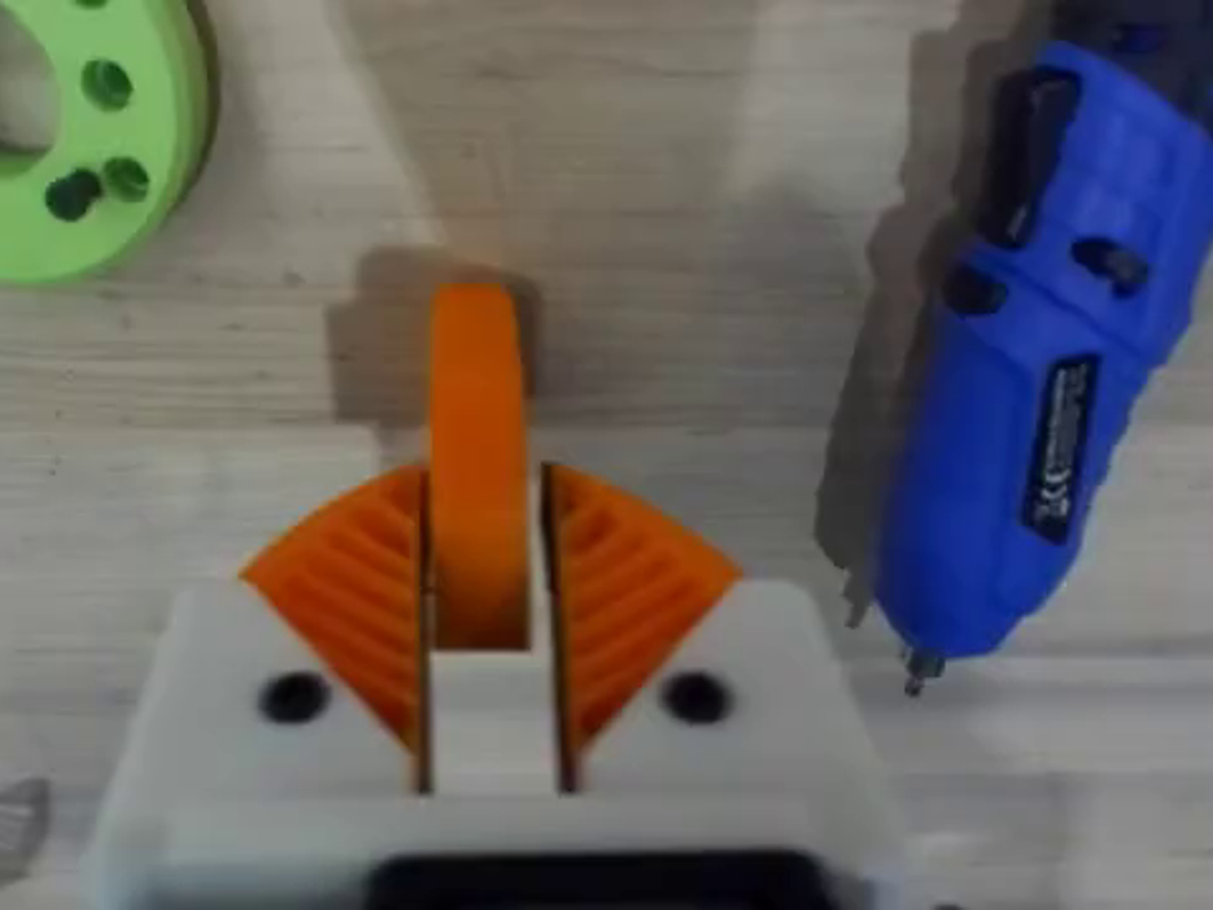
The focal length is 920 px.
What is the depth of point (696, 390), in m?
0.247
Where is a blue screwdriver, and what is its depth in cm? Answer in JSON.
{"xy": [1130, 117], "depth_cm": 17.5}
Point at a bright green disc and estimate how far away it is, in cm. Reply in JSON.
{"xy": [8, 216], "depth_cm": 19.8}
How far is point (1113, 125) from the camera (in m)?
0.177
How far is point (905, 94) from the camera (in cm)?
20.7
